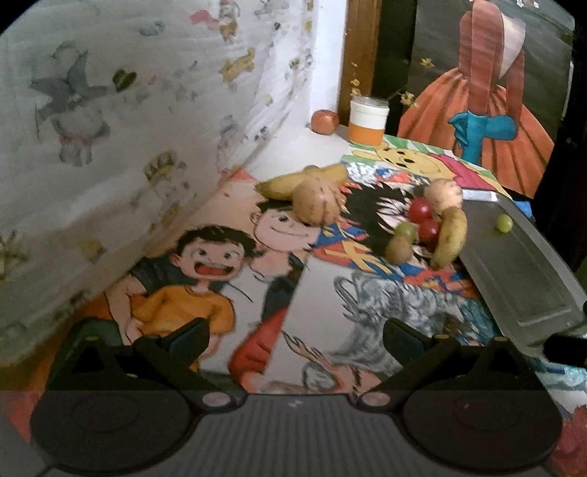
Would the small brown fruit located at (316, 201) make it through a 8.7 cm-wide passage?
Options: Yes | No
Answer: Yes
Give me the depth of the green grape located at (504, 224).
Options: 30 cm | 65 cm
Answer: 30 cm
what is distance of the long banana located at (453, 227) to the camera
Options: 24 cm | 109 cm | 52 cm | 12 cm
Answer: 24 cm
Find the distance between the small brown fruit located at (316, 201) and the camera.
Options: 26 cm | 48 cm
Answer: 26 cm
